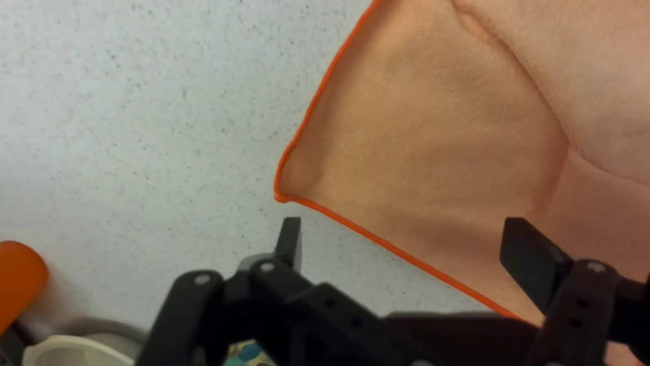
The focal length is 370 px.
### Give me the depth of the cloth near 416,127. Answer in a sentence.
The distance from the camera to the cloth near 416,127 is 0.226 meters.

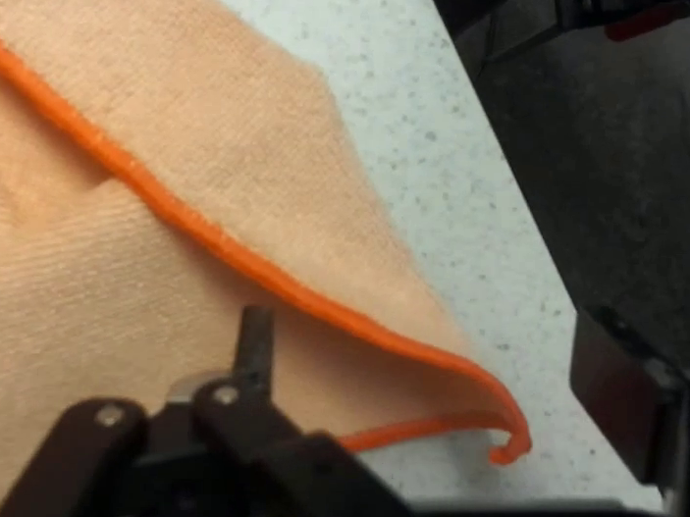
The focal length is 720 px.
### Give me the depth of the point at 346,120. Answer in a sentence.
The distance from the camera to the point at 346,120 is 0.207 meters.

